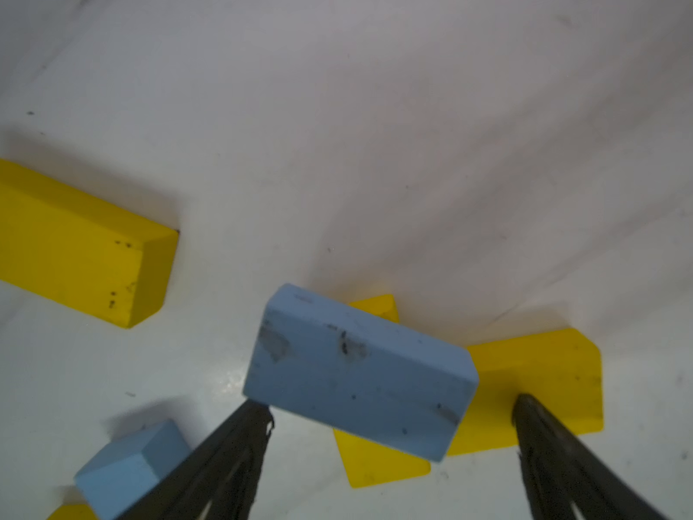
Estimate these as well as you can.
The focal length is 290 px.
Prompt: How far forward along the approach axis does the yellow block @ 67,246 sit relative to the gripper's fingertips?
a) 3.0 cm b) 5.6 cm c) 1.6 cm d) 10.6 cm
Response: c

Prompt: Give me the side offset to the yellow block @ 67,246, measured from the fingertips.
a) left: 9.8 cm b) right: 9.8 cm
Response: a

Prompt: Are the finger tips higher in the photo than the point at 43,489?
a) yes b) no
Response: a

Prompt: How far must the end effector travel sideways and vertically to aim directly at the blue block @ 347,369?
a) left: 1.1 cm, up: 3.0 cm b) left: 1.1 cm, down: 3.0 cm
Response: a

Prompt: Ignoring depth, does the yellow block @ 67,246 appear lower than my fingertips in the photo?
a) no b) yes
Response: a

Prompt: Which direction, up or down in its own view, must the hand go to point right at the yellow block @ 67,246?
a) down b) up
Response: b

